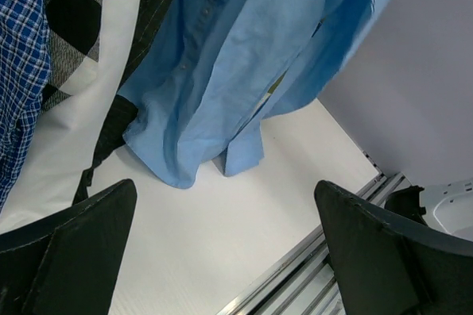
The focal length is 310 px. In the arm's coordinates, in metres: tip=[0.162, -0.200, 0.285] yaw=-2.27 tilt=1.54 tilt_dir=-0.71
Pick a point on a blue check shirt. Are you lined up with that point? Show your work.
Blue check shirt: at (12, 31)
Going straight down, the gripper lands at: (117, 304)
Error right in the image ≈ -0.119 m
Error up in the image ≈ 0.067 m
Image right, in the arm's axes = (cos(yaw), sin(yaw)) = (cos(-2.27), sin(-2.27)) = (-0.644, -0.765)
Image up, in the arm's axes = (-sin(yaw), cos(yaw)) = (0.765, -0.644)
Move = error right × image right + error up × image up = -0.119 × (-0.644, -0.765) + 0.067 × (0.765, -0.644) = (0.128, 0.048) m
Goal = tip + move = (0.162, -0.200) + (0.128, 0.048) = (0.290, -0.152) m
Length of the move = √(0.128² + 0.048²) = 0.137 m
Lined up (within 0.02 m)? 0.137 ≥ 0.02, so no
